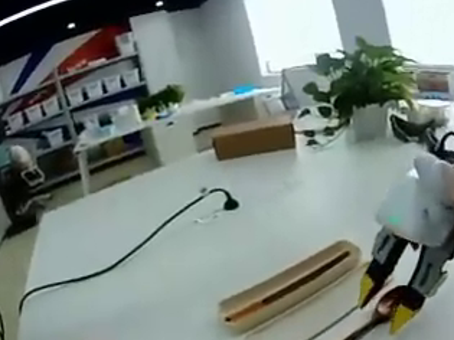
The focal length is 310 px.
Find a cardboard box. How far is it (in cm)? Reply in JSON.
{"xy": [264, 136], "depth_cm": 106.6}
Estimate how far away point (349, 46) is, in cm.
269.0
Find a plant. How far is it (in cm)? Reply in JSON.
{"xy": [369, 75], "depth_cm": 86.6}
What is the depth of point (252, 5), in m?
3.929
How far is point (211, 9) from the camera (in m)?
4.978
